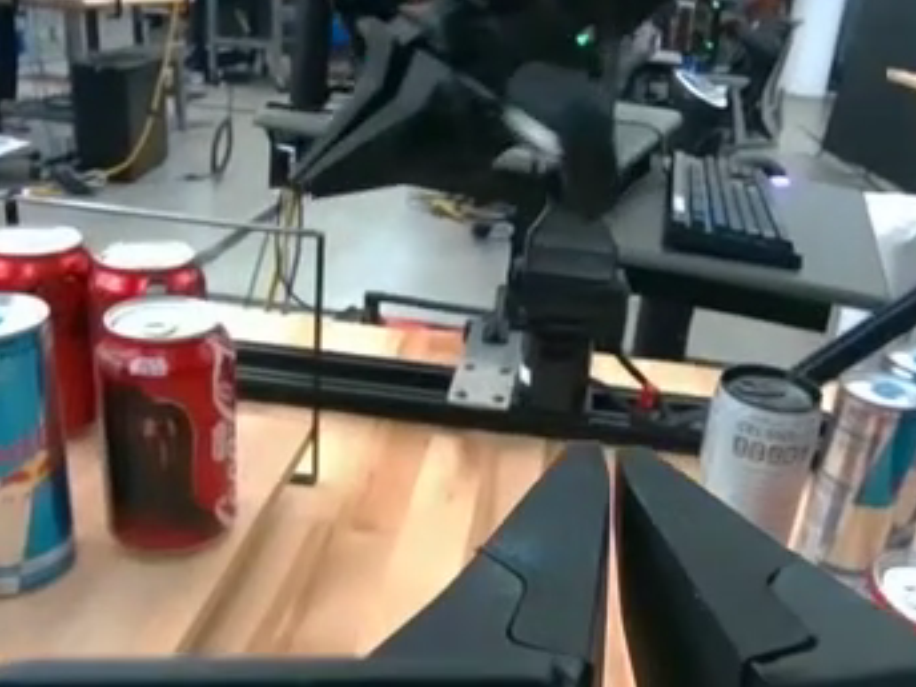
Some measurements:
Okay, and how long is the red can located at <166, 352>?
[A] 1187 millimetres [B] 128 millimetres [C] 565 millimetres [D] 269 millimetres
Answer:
B
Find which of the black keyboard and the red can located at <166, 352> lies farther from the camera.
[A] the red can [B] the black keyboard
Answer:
B
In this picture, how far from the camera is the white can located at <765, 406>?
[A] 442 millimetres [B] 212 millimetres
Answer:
A
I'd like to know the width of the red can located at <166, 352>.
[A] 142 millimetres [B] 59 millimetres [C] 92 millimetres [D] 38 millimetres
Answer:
B
